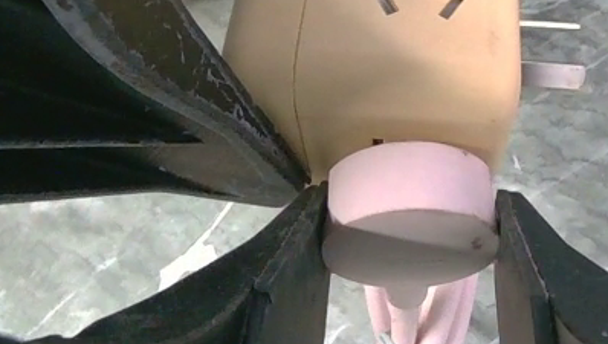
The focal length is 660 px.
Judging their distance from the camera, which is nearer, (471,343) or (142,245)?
(471,343)

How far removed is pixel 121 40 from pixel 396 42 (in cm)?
5.8

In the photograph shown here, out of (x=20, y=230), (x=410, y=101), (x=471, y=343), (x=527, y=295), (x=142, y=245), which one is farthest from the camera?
(x=20, y=230)

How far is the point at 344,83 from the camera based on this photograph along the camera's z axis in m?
0.127

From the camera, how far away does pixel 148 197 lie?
1.089 feet

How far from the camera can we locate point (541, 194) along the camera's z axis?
0.254 meters

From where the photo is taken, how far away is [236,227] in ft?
1.013

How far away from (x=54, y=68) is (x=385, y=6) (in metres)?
0.060

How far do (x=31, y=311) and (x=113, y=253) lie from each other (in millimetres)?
48

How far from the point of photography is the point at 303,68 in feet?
0.419

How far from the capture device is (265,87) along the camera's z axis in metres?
0.130

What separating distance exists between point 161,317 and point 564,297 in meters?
0.049

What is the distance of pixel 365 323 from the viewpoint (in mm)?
273

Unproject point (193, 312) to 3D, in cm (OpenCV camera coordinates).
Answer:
(-1.3, 1.7, 8.5)

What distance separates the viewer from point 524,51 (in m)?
0.270

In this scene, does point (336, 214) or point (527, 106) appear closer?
point (336, 214)

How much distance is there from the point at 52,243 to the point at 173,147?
0.236 meters

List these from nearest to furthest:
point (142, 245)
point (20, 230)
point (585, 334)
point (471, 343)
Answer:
point (585, 334)
point (471, 343)
point (142, 245)
point (20, 230)

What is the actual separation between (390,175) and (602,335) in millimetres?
63

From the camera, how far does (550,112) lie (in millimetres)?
260

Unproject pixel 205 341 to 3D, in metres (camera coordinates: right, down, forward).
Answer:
(-0.009, 0.017, 0.070)

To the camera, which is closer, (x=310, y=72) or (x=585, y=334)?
(x=585, y=334)

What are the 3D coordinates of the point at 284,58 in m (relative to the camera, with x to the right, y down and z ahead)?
(-0.003, -0.022, 0.128)
